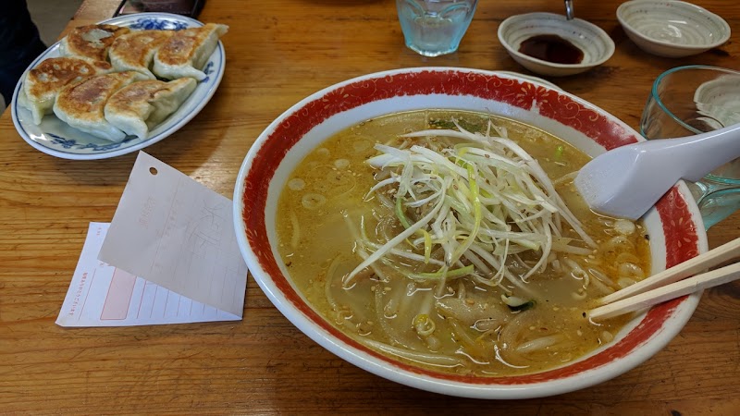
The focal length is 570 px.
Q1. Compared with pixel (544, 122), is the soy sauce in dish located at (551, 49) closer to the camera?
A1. Nope

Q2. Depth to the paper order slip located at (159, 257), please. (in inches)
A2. Roughly 10.2in

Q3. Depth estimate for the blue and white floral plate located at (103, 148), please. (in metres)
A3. Roughly 0.355m

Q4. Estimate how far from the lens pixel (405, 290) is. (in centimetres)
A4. Roughly 26.7cm

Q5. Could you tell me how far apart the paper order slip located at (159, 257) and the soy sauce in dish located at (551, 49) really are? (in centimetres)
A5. Roughly 33.6cm

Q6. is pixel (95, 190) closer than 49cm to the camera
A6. Yep

